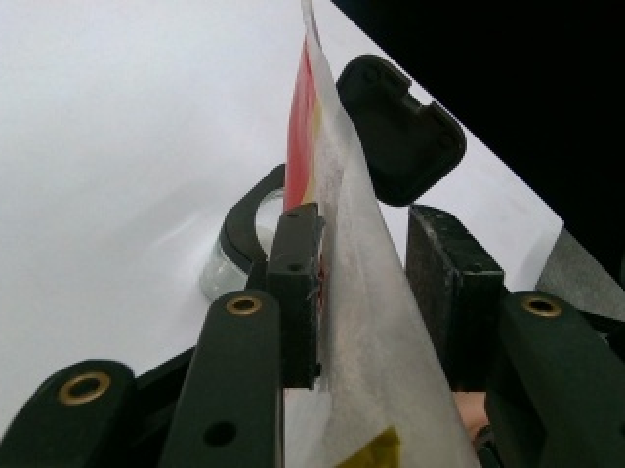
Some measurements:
> The jar seen at (x=231, y=268) is how far from the camera?
A: 417 mm B: 73 mm C: 130 mm D: 233 mm
D
> How far apart are the jar seen at (x=231, y=268) and the spot at (x=147, y=117) in real space, point to point?
A: 110 mm B: 162 mm
B
> Estimate how far from the lens the spot at (x=282, y=270) is.
A: 117 mm B: 80 mm
B
> How far back from the lens is the spot at (x=147, y=117)?
A: 324 mm B: 574 mm C: 1801 mm D: 1017 mm
A
> camera to the spot at (x=239, y=318) distance pls
A: 72 mm B: 109 mm
A
> 540 mm: is the spot at (x=40, y=184) farther than that from the camera?
A: No B: Yes
A
> Tell me if the spot at (x=430, y=277) is beyond 65 mm from the camera.
A: No B: Yes
B
